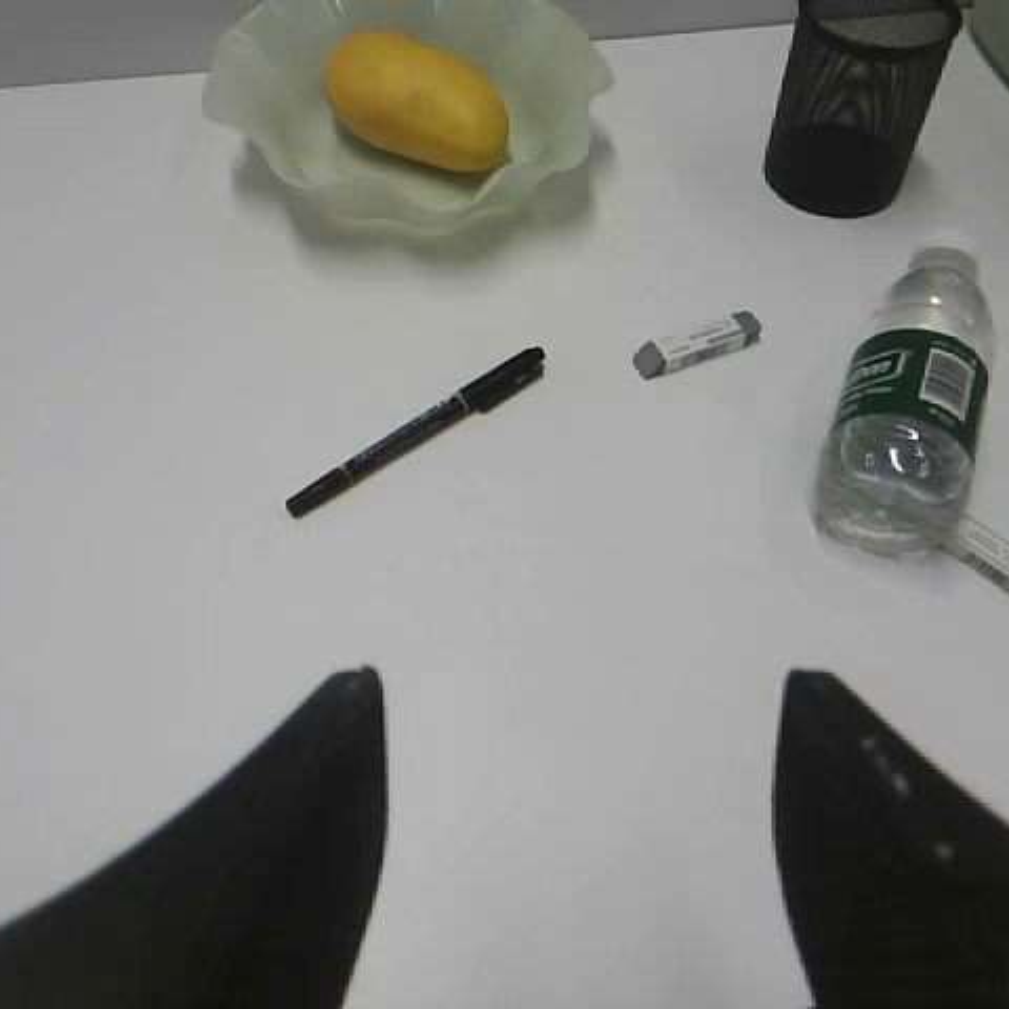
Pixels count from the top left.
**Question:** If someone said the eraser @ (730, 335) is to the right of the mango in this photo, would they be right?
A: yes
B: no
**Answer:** A

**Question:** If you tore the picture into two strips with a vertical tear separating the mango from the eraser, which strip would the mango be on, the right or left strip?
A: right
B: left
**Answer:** B

